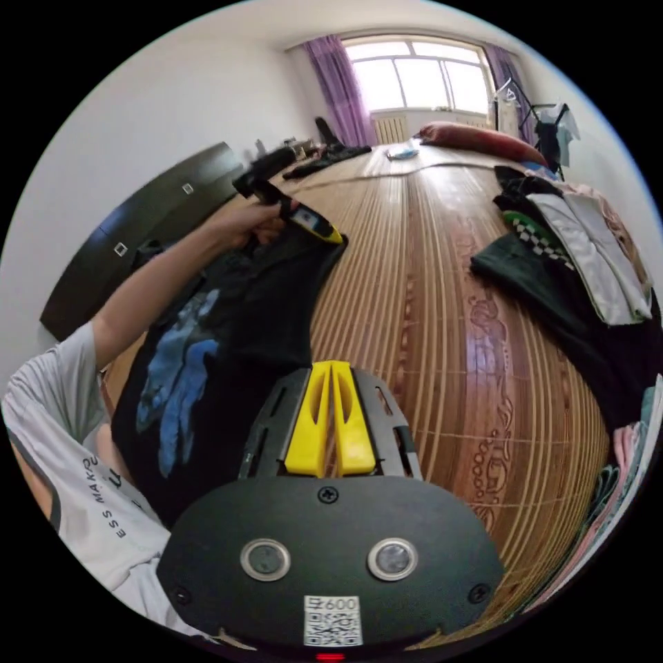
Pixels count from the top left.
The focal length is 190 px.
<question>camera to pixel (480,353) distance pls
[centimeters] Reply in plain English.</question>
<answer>In this image, the depth of pixel (480,353) is roughly 25.6 centimeters.</answer>
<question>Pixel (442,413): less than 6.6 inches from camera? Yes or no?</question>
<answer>no</answer>
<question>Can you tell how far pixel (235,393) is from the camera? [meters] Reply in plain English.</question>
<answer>In this image, the depth of pixel (235,393) is roughly 0.428 meters.</answer>
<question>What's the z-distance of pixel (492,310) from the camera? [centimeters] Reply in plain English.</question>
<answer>The z-distance from the camera to pixel (492,310) is 27.6 centimeters.</answer>
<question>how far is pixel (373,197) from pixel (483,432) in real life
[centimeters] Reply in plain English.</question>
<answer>Between pixel (483,432) and pixel (373,197), the distance is 88.7 centimeters.</answer>
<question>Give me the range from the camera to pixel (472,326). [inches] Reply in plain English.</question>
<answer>The estimated depth of pixel (472,326) from the camera is 11.1 inches.</answer>
